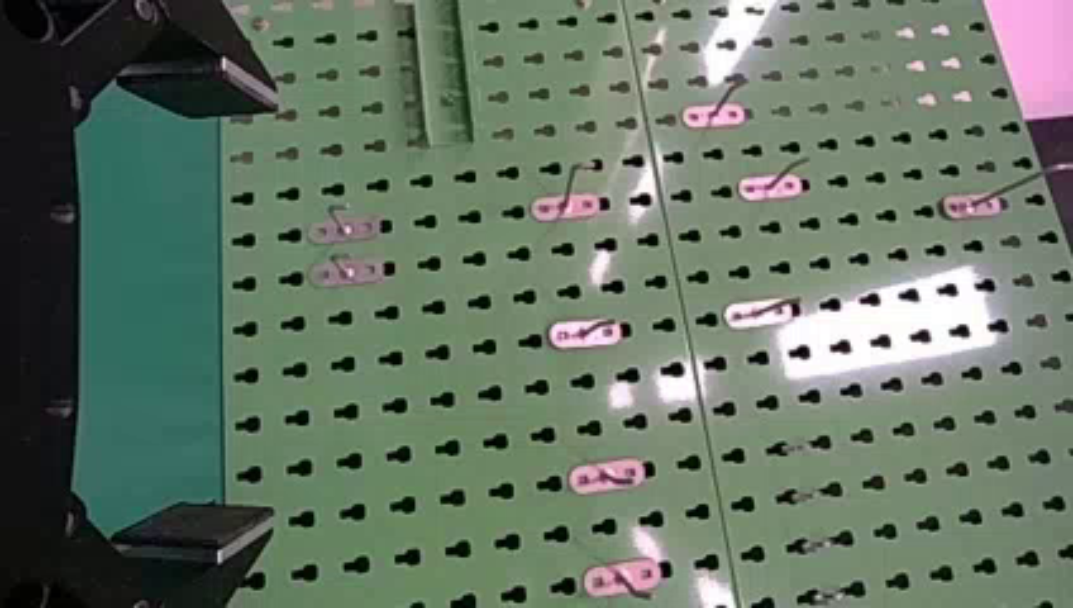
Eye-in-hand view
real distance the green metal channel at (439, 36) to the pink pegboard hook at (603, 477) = 546 mm
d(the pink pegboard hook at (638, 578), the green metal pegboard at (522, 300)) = 311 mm
